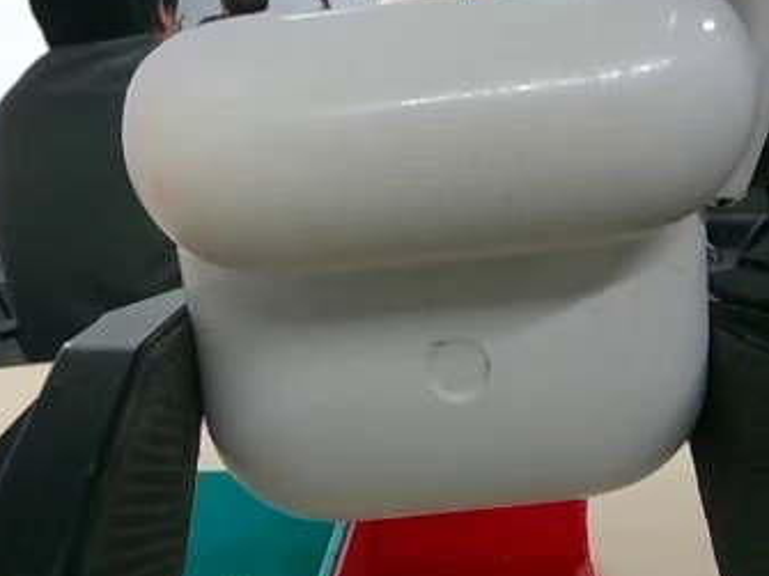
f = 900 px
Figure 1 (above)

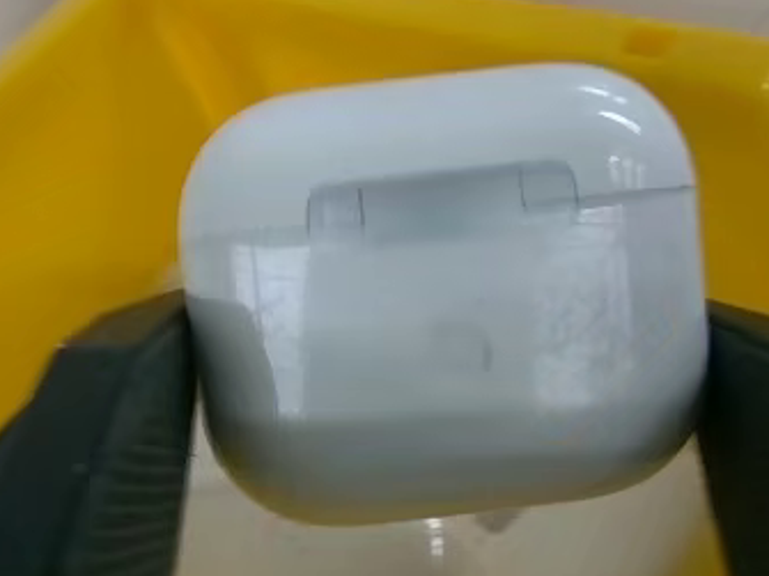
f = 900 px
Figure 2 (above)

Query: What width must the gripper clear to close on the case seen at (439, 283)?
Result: About 2.0 in.
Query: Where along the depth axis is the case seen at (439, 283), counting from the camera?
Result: About 3.4 in.
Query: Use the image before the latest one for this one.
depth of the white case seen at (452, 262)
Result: About 3.3 in.
